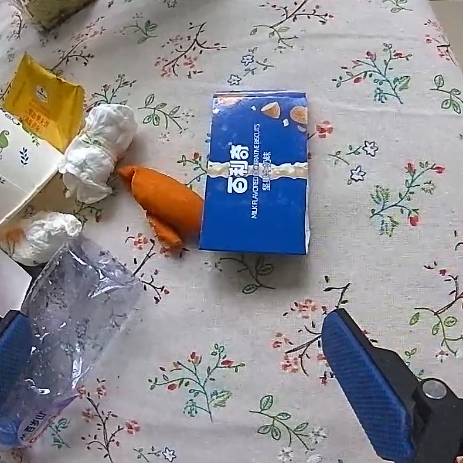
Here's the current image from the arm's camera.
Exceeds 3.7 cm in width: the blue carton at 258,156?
yes
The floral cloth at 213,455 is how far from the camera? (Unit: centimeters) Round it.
18 cm
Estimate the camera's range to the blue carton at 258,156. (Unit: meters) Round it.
0.19 m
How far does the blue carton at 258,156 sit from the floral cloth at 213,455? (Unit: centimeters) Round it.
17 cm
